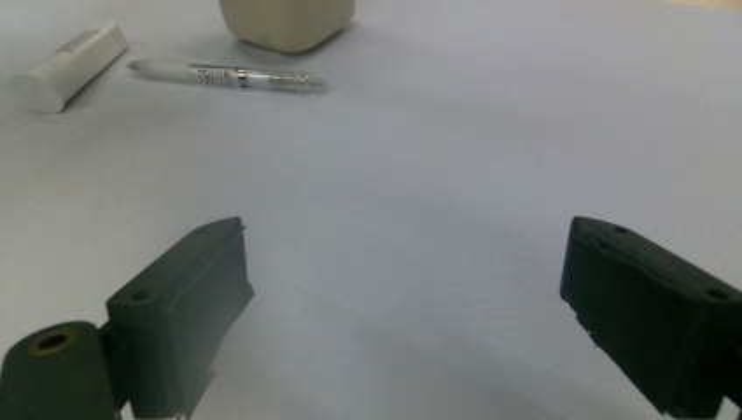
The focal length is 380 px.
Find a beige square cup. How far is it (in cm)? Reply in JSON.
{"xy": [284, 25], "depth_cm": 24.9}
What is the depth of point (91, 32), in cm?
26.8
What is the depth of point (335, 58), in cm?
26.7
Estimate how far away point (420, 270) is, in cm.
15.1
